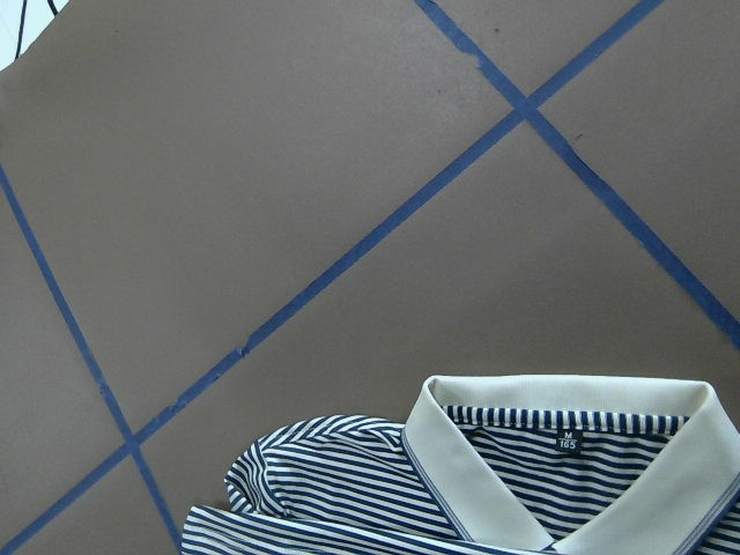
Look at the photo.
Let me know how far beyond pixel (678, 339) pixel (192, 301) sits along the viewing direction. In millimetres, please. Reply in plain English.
My estimate is 121 mm.

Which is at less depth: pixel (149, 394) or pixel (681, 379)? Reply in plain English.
Going with pixel (681, 379).

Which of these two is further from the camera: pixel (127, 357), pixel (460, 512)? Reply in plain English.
Pixel (127, 357) is more distant.

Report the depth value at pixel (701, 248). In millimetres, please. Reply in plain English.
Depth: 306 mm.

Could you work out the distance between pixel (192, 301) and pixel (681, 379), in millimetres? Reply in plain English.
Roughly 344 mm in a straight line.

